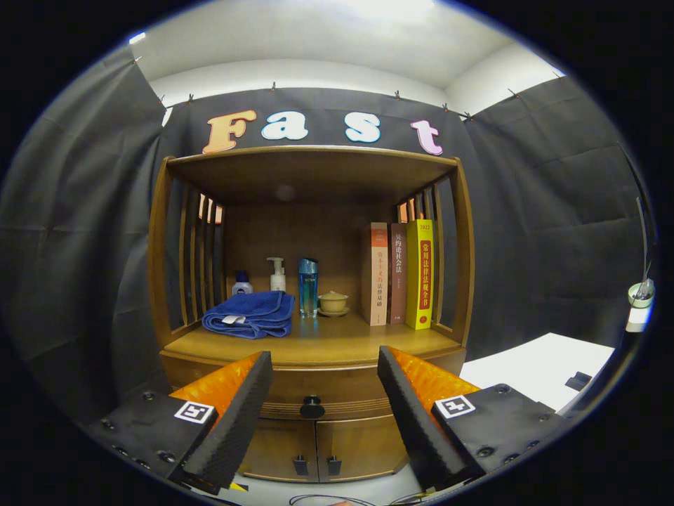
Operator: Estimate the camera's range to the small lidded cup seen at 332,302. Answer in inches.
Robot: 23.4 in
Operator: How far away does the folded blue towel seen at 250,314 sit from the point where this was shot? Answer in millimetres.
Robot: 433 mm
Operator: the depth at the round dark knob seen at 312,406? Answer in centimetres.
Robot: 28.0 cm
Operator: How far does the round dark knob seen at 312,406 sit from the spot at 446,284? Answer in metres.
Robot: 0.845 m
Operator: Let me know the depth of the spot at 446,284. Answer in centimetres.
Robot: 93.2 cm
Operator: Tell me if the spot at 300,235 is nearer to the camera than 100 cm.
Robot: yep
